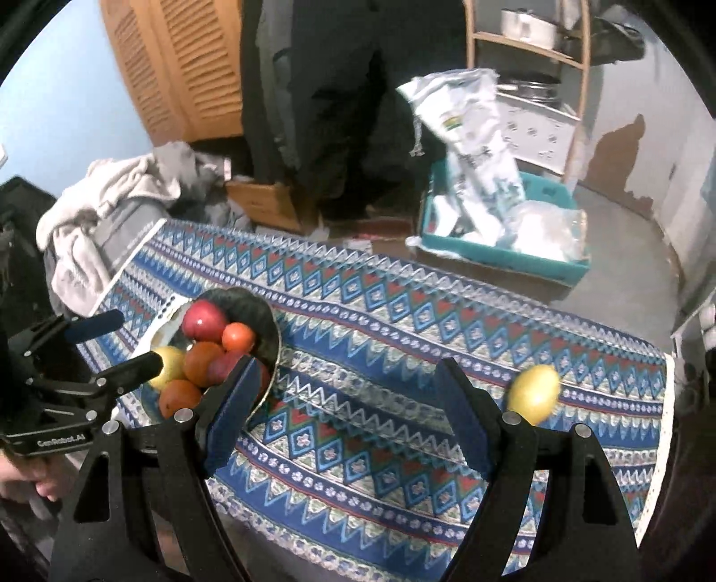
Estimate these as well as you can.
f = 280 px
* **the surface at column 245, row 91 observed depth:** 20.0 inches
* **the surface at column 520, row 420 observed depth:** 2.6 inches
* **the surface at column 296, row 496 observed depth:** 9.2 inches
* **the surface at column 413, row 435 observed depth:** 11.0 inches
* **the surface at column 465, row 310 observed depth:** 13.7 inches
